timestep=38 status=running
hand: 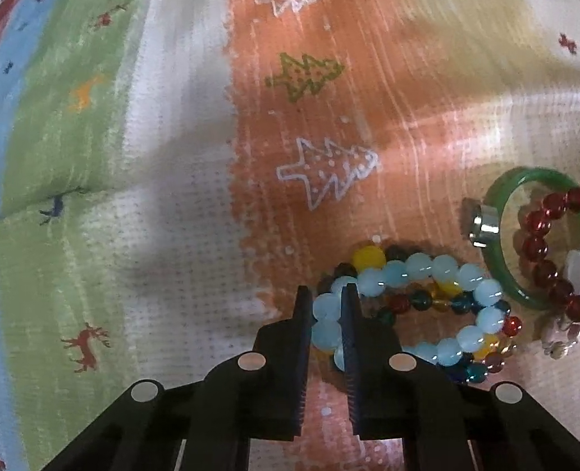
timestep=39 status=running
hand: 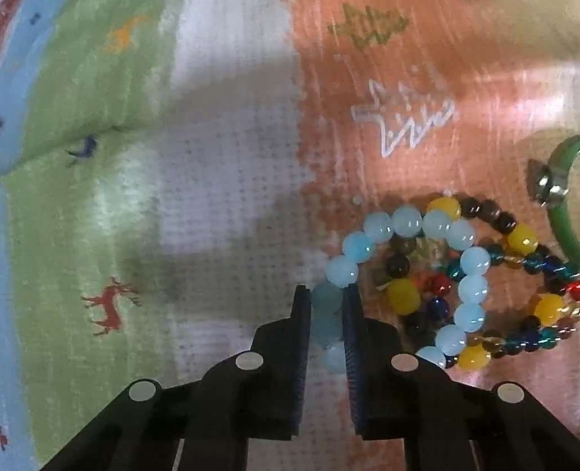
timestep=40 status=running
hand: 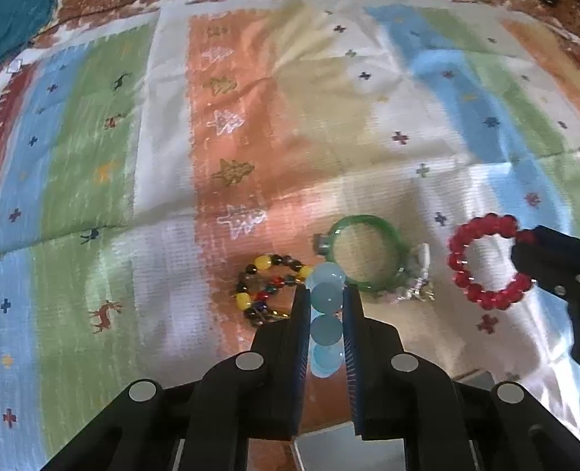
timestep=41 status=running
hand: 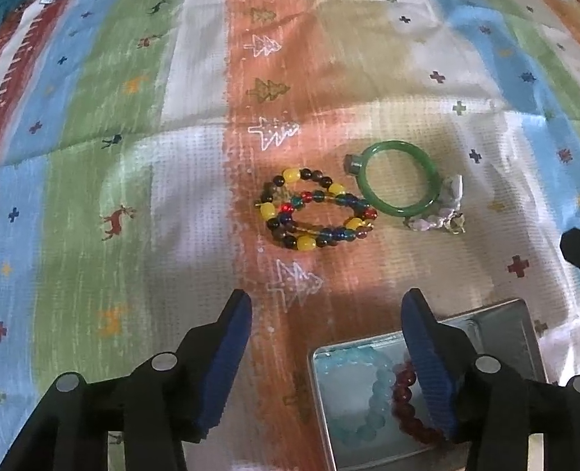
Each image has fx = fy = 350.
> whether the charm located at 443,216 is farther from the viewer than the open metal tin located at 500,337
yes
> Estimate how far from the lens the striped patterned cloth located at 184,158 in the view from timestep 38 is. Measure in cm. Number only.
15.8
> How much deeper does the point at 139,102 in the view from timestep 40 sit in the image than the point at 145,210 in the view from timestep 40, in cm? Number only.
6.9
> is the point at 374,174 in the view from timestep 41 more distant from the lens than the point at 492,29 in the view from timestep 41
no
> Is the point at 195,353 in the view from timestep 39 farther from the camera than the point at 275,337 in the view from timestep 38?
yes
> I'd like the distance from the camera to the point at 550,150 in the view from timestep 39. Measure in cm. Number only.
12.6
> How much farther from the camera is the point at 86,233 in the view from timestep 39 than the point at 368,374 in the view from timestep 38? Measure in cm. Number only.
7.0
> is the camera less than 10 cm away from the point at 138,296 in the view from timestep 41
no
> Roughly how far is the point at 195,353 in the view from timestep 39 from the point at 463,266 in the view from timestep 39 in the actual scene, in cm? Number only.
11.1
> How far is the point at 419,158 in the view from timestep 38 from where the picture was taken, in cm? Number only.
14.5
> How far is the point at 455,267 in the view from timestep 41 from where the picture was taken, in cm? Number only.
25.8
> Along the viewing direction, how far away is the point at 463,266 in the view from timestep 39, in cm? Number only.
12.1
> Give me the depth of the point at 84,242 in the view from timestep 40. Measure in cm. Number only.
28.6
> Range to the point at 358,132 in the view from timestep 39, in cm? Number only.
12.9
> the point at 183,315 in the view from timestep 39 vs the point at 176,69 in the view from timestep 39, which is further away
point at 176,69 in the view from timestep 39
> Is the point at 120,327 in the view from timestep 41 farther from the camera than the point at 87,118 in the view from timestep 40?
no
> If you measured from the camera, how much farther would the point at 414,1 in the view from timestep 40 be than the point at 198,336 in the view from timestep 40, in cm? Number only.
28.4
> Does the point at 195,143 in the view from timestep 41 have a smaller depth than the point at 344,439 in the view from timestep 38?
no
